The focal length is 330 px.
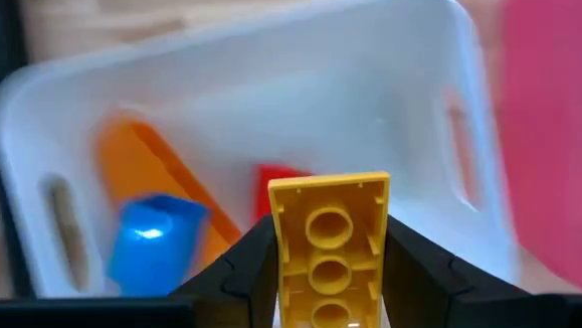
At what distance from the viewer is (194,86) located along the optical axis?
0.215 m

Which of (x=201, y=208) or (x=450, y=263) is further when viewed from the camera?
(x=201, y=208)

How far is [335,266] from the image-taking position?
0.096m

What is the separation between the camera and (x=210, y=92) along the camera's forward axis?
214 mm

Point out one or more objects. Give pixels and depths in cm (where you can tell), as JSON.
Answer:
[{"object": "small yellow plastic block", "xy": [328, 258], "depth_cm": 9.0}, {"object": "blue block", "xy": [155, 242], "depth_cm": 15.6}, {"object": "orange block", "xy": [139, 163], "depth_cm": 18.1}, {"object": "red block", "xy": [262, 191]}]

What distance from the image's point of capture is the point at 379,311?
0.095 metres

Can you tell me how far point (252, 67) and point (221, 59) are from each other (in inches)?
0.83

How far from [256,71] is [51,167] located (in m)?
0.150

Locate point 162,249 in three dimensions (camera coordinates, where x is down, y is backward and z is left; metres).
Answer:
(0.041, -0.156, 0.062)

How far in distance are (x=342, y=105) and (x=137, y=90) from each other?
135 millimetres

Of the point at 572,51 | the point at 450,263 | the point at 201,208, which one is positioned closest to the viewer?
the point at 450,263

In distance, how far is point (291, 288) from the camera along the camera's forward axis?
0.318 feet

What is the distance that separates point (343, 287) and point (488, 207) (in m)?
0.165

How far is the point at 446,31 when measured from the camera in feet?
0.682

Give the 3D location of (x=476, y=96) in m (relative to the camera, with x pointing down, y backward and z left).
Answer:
(-0.044, -0.209, -0.121)

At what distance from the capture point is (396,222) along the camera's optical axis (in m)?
0.096

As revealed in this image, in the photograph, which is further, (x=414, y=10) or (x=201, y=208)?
(x=414, y=10)

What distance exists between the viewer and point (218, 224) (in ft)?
0.602
